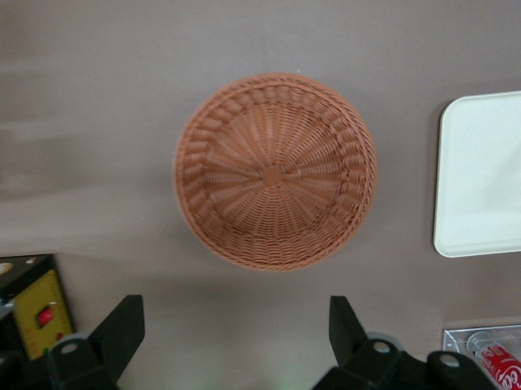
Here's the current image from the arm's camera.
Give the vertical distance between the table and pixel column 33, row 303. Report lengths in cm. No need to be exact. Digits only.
8
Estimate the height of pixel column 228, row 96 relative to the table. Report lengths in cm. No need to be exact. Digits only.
6
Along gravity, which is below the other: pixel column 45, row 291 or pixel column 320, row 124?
pixel column 320, row 124
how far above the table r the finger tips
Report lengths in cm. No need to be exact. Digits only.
36
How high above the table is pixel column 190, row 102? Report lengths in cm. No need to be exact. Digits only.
0
